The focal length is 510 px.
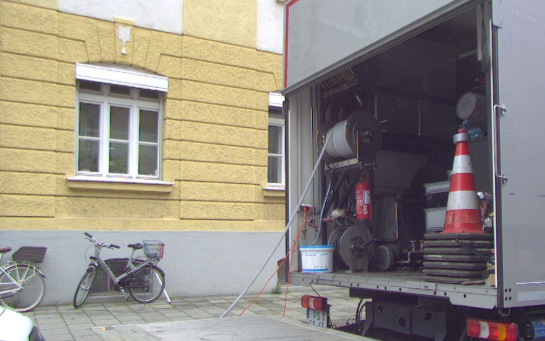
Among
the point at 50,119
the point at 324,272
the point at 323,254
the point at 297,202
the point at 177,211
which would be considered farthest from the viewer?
the point at 177,211

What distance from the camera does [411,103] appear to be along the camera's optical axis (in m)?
5.59

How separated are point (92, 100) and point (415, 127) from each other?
230 inches

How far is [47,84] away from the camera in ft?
27.8

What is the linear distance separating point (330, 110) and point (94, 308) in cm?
498

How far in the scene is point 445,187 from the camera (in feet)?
11.8

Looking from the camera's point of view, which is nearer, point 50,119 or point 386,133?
point 386,133

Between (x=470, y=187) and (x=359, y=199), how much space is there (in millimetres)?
1665

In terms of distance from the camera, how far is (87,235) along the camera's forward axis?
849 cm

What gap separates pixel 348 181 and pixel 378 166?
48cm

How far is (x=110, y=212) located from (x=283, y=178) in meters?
4.64

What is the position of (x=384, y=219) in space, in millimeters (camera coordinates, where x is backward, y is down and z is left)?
(-5217, 476, -1149)

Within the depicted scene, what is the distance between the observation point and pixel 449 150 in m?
3.66

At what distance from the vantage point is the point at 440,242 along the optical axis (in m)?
3.49

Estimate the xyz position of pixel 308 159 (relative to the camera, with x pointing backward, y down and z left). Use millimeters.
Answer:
(-5482, -109, -381)

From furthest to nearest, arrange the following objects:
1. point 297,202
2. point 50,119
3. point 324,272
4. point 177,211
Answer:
point 177,211, point 50,119, point 297,202, point 324,272

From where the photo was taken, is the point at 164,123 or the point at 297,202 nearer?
the point at 297,202

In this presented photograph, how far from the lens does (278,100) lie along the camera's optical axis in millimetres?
5385

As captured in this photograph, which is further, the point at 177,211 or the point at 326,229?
the point at 177,211

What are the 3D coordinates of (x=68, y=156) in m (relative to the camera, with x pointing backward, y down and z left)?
(-8.56, -0.21, 3.38)

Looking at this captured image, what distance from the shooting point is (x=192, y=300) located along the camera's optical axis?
8.81 meters

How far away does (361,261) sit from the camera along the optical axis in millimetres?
5155

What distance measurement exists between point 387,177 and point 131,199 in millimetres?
4870
